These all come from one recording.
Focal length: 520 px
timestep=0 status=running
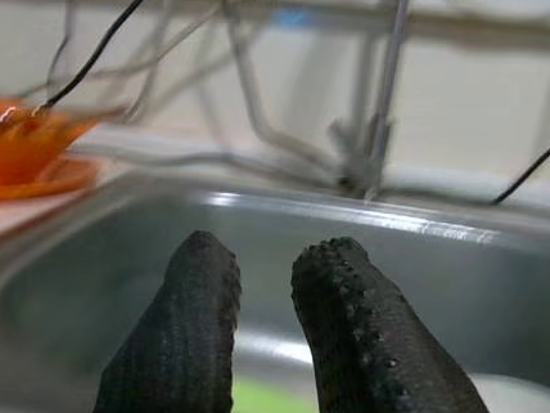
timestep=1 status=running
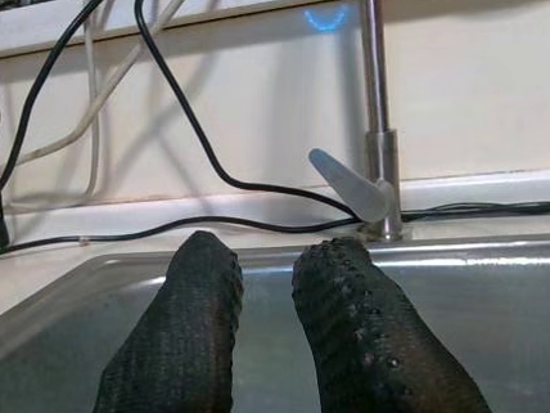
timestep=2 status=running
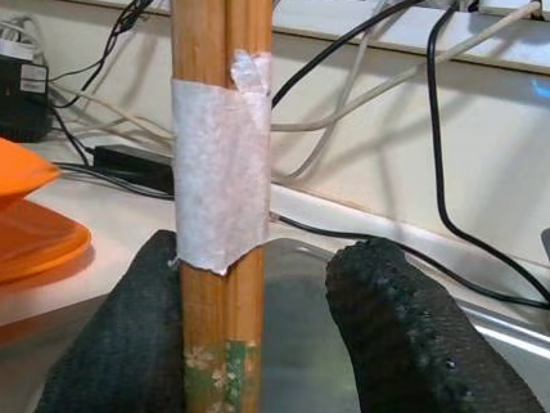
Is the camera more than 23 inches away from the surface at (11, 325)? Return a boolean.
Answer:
False
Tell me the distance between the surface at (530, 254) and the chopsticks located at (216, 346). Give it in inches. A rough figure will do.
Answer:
19 inches or so.
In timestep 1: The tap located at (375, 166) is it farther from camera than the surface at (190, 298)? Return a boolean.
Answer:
True
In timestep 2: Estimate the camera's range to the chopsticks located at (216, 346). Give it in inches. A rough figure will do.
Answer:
Roughly 3 inches.
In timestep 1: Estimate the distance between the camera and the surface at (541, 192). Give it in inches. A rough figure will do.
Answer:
17 inches from the camera.
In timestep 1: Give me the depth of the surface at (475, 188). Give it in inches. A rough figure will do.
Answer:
The camera is 18 inches from the surface at (475, 188).
